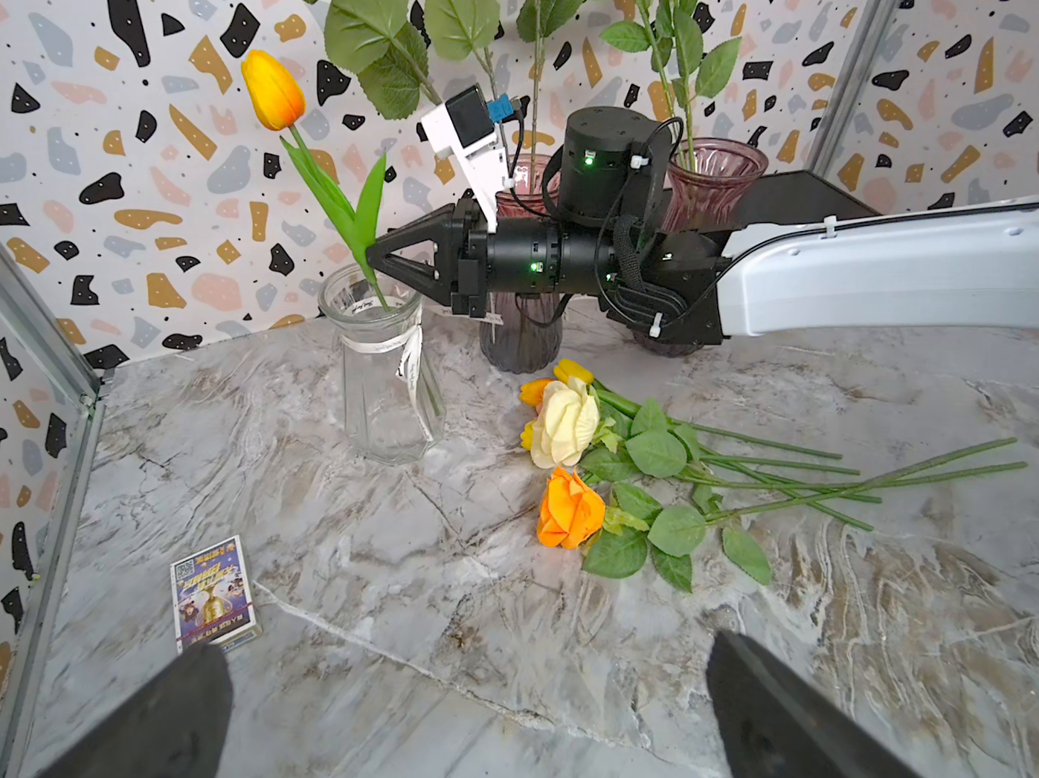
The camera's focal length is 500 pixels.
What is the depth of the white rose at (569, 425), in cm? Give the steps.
Real size: about 5.6 cm
Edge pixels: (537, 415), (594, 434)
Apparent size = sqrt((594 - 537)^2 + (434 - 415)^2) = 60 px
Distance = focal length * real size / apparent size = 500 * 5.6 / 60 = 46.7 cm
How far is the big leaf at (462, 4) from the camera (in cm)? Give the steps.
Real size: about 6.6 cm
Edge pixels: (425, 3), (497, 5)
Apparent size = sqrt((497 - 425)^2 + (5 - 3)^2) = 72 px
Distance = focal length * real size / apparent size = 500 * 6.6 / 72 = 45.8 cm
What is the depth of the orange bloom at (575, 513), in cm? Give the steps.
Real size: about 5.3 cm
Edge pixels: (542, 503), (603, 522)
Apparent size = sqrt((603 - 542)^2 + (522 - 503)^2) = 64 px
Distance = focal length * real size / apparent size = 500 * 5.3 / 64 = 41.4 cm
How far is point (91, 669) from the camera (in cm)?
39.9
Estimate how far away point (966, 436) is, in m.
0.520
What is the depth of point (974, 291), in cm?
25.9
